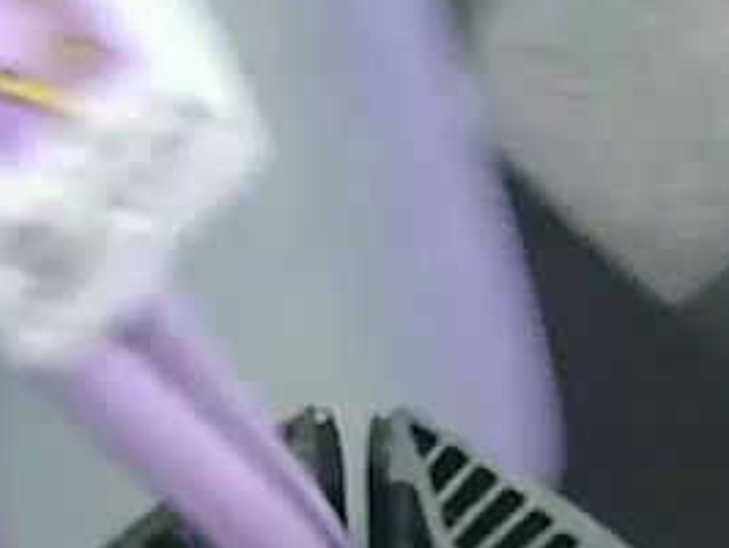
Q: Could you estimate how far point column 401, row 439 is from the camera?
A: 5.1 inches
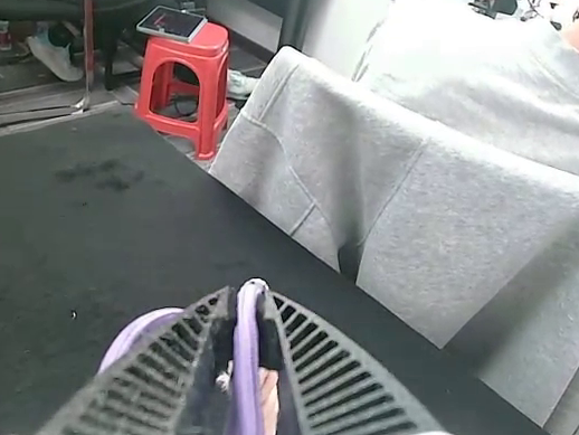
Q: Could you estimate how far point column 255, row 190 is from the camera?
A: 25.0 inches
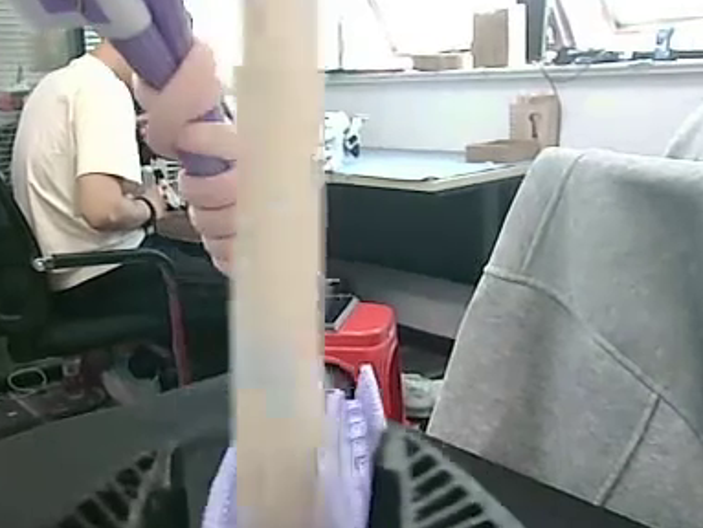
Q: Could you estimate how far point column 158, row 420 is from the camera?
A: 24.5 inches
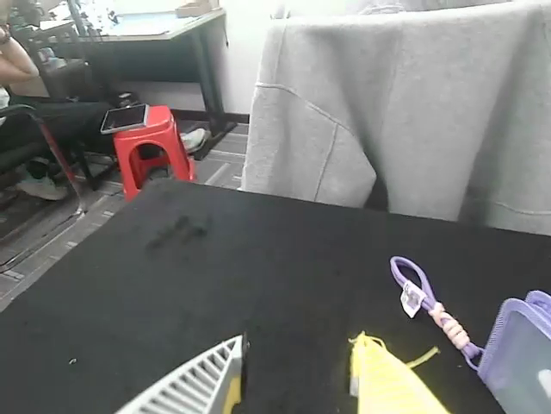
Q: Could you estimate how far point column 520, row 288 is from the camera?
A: 14.9 inches
